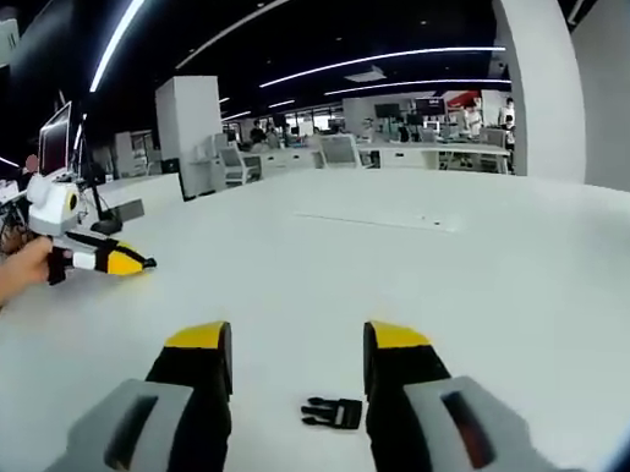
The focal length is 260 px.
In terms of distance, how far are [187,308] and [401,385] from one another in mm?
233

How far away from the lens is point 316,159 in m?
2.71

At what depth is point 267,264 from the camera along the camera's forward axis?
13.03 inches

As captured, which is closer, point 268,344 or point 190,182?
point 268,344

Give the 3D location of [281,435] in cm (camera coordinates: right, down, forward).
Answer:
(-1.6, 11.4, 11.4)

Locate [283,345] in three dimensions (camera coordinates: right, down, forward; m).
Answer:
(-0.024, 0.087, 0.190)

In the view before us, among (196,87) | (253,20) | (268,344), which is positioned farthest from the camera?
(196,87)

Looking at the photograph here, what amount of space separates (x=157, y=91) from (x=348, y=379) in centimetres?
596.4

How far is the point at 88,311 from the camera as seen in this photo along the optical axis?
0.21 meters

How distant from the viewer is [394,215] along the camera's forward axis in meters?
0.48

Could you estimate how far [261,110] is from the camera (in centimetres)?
501.7

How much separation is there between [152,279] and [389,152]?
7.902ft

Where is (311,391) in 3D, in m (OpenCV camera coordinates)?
(-0.001, 0.101, 0.146)

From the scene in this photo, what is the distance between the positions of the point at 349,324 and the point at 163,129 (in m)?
5.55

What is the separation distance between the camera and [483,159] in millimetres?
2321

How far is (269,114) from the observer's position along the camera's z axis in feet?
16.55

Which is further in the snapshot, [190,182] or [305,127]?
[305,127]

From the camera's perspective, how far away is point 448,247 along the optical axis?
332mm

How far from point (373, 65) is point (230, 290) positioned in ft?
17.50

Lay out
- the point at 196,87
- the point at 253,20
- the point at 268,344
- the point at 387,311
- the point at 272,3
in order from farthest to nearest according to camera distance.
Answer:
1. the point at 196,87
2. the point at 253,20
3. the point at 272,3
4. the point at 387,311
5. the point at 268,344

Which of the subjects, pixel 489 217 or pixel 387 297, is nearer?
pixel 387 297

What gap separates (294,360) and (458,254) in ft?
0.83

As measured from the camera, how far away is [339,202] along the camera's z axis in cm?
60.3
